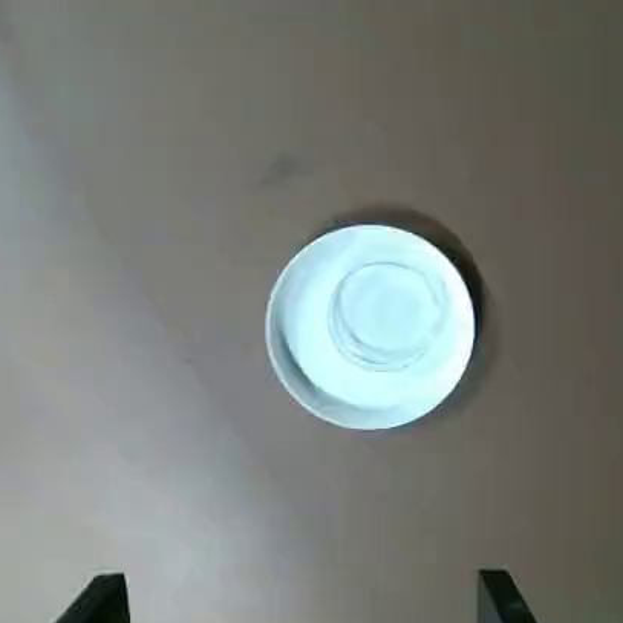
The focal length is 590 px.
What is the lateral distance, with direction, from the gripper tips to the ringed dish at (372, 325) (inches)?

1.4 in to the right

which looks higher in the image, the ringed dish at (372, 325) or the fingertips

the ringed dish at (372, 325)

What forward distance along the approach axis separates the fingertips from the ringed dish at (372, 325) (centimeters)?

approx. 39.3 cm

